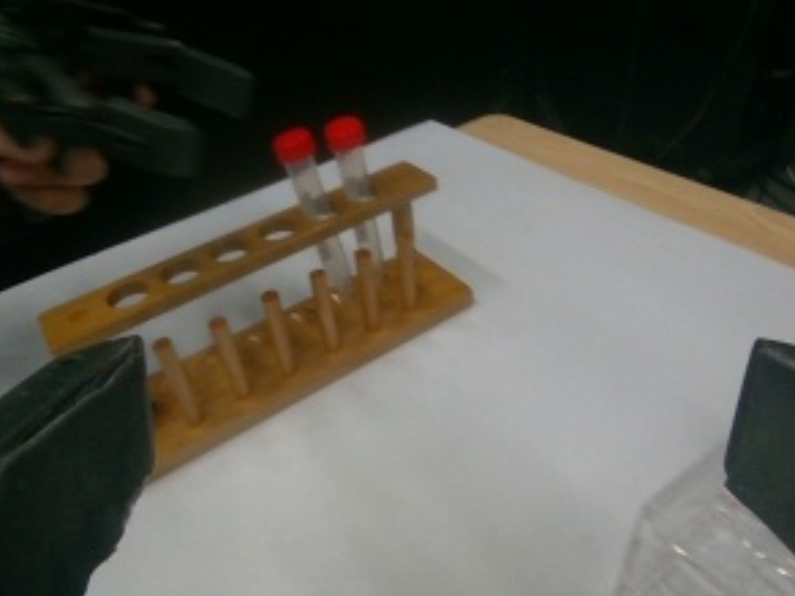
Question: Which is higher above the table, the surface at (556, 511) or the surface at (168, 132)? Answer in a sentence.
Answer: Of the surface at (556, 511) and the surface at (168, 132), the surface at (168, 132) is higher.

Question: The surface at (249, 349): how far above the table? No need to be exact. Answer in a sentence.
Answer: Relative to the table, the height of the surface at (249, 349) is 16 millimetres.

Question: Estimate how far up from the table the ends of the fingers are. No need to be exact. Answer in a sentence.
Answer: To bring its tips level with the table, the hand must descend 181 millimetres.

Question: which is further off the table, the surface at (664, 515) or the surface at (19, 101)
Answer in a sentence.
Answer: Of the surface at (664, 515) and the surface at (19, 101), the surface at (19, 101) is higher.

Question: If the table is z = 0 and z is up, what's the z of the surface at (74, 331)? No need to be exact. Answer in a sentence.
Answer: The surface at (74, 331) is 85 millimetres above the table.

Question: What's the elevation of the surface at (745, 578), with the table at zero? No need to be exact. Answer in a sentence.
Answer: Relative to the table, the height of the surface at (745, 578) is 69 millimetres.

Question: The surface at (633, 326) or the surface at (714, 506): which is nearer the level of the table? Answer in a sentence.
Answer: Of the surface at (633, 326) and the surface at (714, 506), the surface at (633, 326) is lower.

